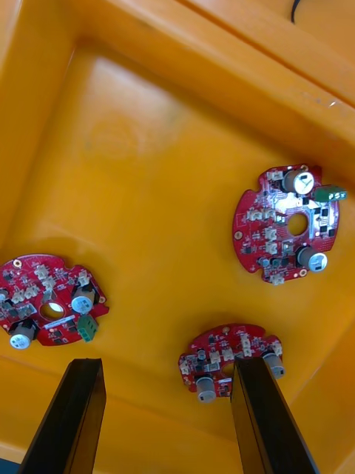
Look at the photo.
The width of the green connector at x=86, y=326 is 18 mm.
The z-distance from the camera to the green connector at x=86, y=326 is 234 mm.
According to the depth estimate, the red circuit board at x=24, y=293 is 224 mm from the camera.
